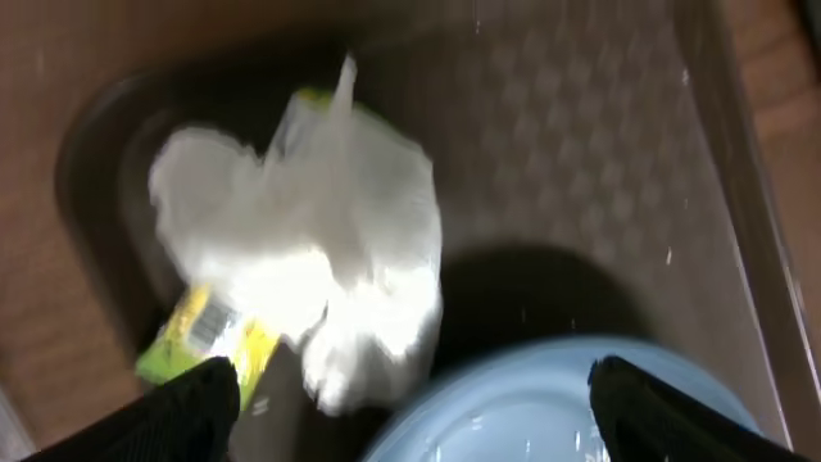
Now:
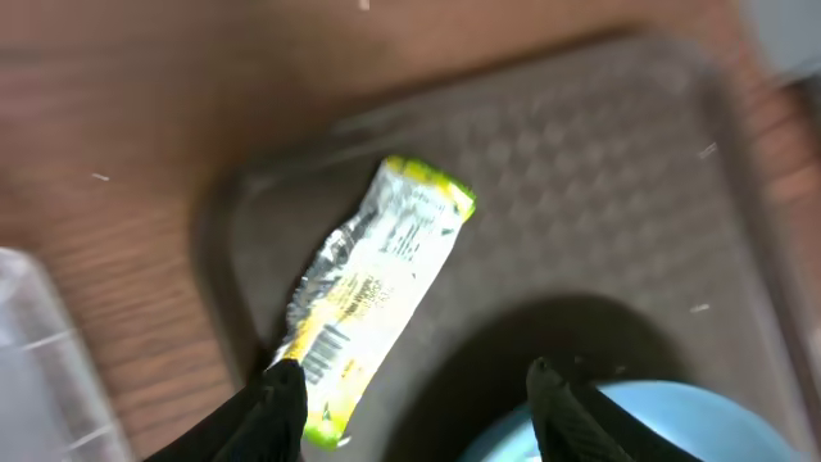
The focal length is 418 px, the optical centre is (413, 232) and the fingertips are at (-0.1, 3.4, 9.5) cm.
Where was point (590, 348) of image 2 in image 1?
[540, 302]
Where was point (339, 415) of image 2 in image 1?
[246, 373]
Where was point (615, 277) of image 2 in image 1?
[571, 226]
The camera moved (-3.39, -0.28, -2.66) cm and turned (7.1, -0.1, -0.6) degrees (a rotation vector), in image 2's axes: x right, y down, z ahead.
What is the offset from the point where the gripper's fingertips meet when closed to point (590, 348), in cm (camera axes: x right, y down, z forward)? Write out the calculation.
Match in image 1: (540, 302)
Lens distortion: small
Corrected for the turn = (540, 302) rotated by (-7.1, 0.1, 0.6) degrees = (544, 358)
Disparity in x = 544 - 590 = -46 px
Pixels from centre = 544 - 413 = 131 px
Depth = (focal length * move right - pixels from centre * move ahead) / disparity = (418 * (-3.39) - 131 * (-2.66)) / (-46) = (-1417.02 - (-348.46)) / (-46) = -1068.56 / (-46) = 23.2 cm
Right of the camera = (x - centre x) * depth / focal length = (590 - 413) * 23.2 / 418 = 9.8 cm
Down from the camera = (y - centre y) * depth / focal length = (348 - 232) * 23.2 / 418 = 6.4 cm
From the fingertips = (right, down, depth) - fingertips = (9.8, 6.4, 23.2) - (-0.1, 3.4, 9.5) = (9.9, 3.0, 13.7) cm
Between the fingers? no
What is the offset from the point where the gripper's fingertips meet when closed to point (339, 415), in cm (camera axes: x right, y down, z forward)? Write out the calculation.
Match in image 1: (246, 373)
Lens distortion: small
Corrected for the turn = (246, 373) rotated by (-7.1, 0.1, 0.6) degrees = (236, 432)
Disparity in x = 236 - 339 = -103 px
Pixels from centre = 236 - 413 = -177 px
Depth = (focal length * move right - pixels from centre * move ahead) / disparity = (418 * (-3.39) - (-177) * (-2.66)) / (-103) = (-1417.02 - 470.82) / (-103) = -1887.84 / (-103) = 18.3 cm
Right of the camera = (x - centre x) * depth / focal length = (339 - 413) * 18.3 / 418 = -3.2 cm
Down from the camera = (y - centre y) * depth / focal length = (415 - 232) * 18.3 / 418 = 8.0 cm
From the fingertips = (right, down, depth) - fingertips = (-3.2, 8.0, 18.3) - (-0.1, 3.4, 9.5) = (-3.1, 4.6, 8.8) cm
Between the fingers? no
